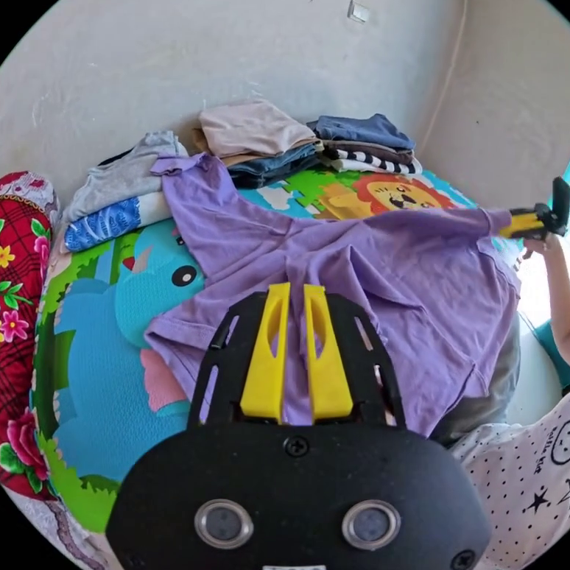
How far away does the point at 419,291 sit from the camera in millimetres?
411

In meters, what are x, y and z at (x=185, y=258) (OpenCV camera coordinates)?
(-0.237, -0.061, 0.465)

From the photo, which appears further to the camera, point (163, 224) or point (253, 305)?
point (163, 224)

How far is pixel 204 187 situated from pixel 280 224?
0.865ft

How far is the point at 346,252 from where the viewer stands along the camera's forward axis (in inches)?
14.24

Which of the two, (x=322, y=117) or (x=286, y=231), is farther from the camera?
(x=322, y=117)

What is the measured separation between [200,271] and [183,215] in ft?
0.566

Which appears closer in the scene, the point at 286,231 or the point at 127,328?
the point at 127,328

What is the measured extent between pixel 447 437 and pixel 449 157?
218.6 cm

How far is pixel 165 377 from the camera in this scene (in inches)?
12.00

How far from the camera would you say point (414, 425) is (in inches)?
9.74

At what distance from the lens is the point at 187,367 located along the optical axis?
306 mm

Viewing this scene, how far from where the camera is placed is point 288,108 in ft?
2.800

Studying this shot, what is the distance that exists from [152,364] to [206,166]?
577mm

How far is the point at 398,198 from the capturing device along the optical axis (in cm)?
66.2

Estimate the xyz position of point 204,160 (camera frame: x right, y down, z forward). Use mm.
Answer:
(-266, -396, 575)

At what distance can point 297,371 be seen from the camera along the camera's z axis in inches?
12.15

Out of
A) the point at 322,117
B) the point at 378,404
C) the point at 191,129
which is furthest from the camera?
the point at 322,117

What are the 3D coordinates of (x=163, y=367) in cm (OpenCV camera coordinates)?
(-21.3, 14.2, 31.5)

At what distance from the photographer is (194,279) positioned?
429 millimetres

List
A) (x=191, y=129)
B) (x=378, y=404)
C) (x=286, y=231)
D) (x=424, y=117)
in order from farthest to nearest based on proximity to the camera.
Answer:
(x=424, y=117) > (x=191, y=129) > (x=286, y=231) > (x=378, y=404)

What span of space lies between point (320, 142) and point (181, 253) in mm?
634

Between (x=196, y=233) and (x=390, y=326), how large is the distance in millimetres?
477
